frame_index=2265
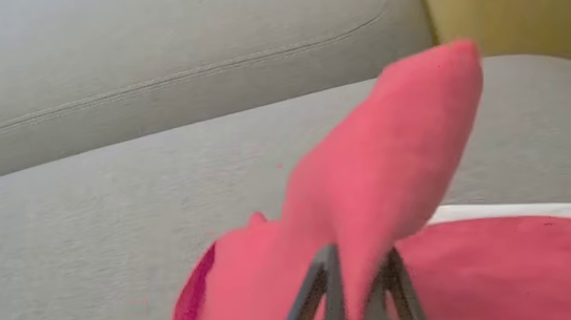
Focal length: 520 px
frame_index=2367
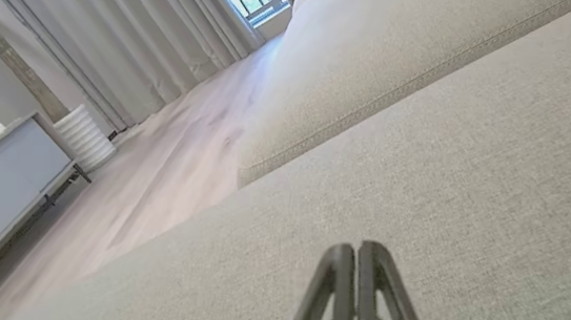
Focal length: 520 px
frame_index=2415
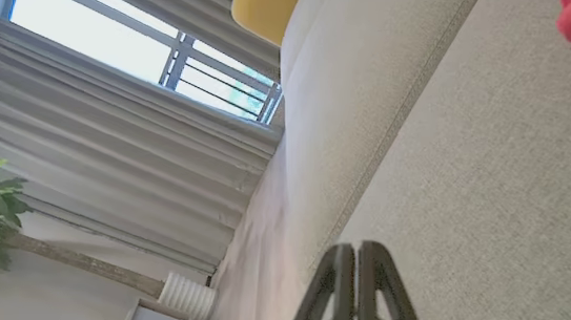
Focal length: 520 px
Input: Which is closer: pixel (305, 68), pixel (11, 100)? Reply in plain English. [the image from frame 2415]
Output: Pixel (305, 68) is closer.
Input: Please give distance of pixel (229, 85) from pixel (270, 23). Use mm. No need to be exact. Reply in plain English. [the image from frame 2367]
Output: It comes to 770 mm.
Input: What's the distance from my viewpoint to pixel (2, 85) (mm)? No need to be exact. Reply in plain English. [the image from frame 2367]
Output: About 3471 mm from the camera.
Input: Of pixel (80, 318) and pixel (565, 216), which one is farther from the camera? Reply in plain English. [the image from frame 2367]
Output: I'd go with pixel (80, 318).
